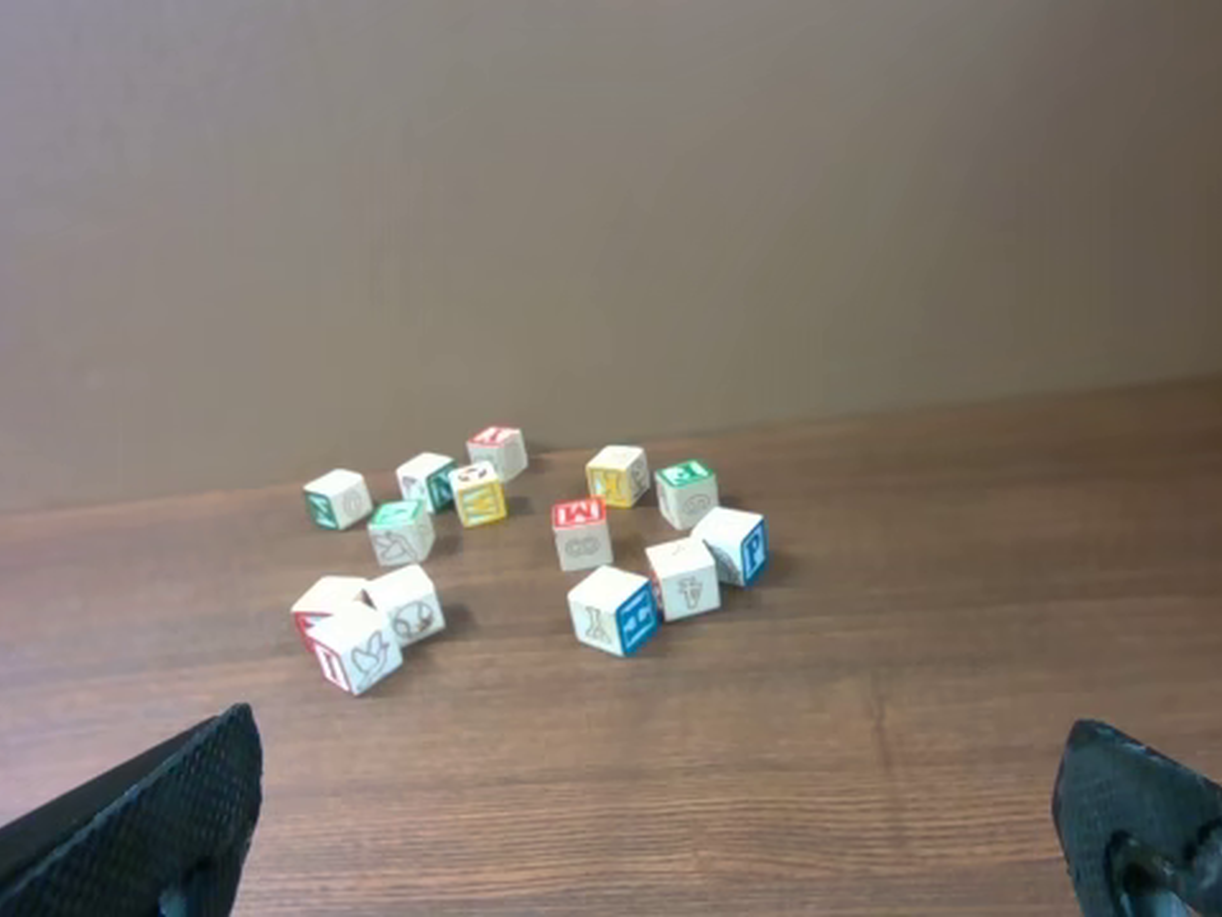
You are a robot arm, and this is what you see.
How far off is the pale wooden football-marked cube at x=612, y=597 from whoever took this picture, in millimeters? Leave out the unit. 404
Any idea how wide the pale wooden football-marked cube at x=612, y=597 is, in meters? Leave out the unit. 0.047
